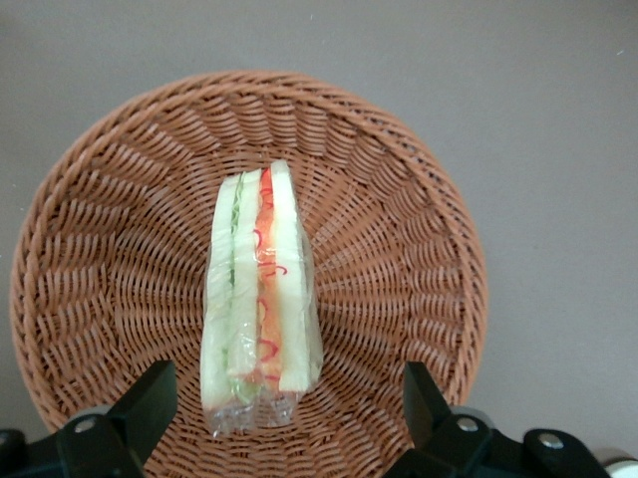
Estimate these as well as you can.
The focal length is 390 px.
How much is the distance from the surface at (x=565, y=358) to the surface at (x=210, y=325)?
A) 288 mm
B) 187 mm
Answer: A
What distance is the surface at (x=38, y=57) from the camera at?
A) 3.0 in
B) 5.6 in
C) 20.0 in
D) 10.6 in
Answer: D
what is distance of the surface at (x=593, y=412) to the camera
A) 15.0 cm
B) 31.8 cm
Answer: B
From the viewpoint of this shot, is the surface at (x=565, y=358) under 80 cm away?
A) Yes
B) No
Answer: A
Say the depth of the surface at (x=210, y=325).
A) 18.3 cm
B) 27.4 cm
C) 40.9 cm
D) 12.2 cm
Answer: A
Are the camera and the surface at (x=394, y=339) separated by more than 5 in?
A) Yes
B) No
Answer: A
